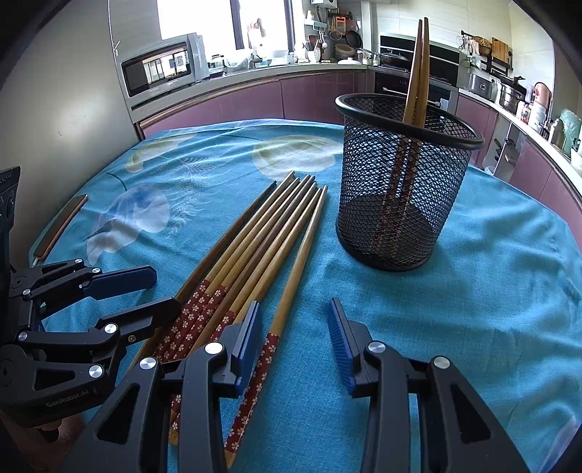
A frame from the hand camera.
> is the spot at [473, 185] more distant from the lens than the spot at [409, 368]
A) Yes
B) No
A)
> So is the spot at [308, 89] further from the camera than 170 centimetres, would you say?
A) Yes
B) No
B)
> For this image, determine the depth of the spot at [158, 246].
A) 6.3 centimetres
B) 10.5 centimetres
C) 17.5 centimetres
C)
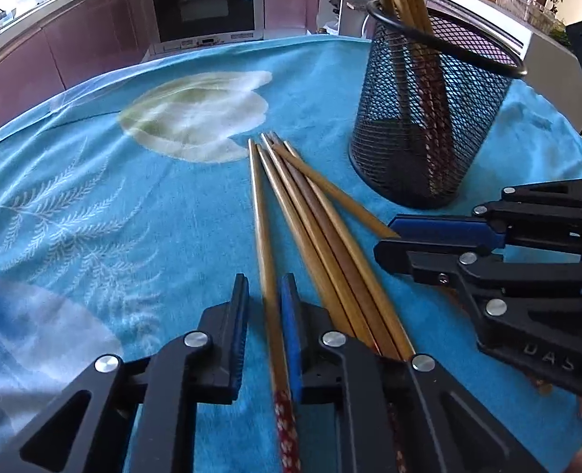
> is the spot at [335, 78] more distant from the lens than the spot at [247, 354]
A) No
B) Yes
B)
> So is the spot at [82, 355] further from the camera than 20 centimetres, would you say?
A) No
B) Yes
A)
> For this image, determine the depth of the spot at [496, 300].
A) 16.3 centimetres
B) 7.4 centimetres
B)
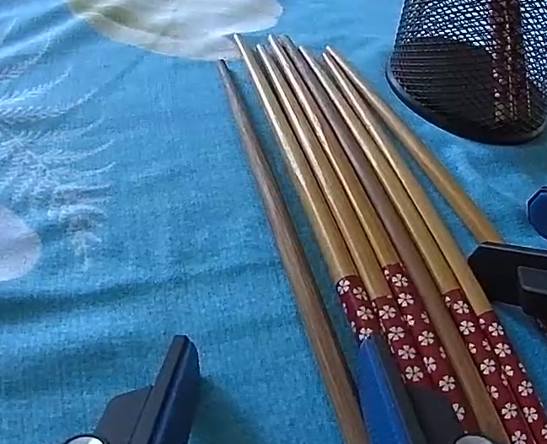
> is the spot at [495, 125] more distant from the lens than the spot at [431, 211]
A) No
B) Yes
B)
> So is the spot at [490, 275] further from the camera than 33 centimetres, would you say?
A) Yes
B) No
B)
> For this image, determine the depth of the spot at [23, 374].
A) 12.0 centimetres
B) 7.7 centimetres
A)
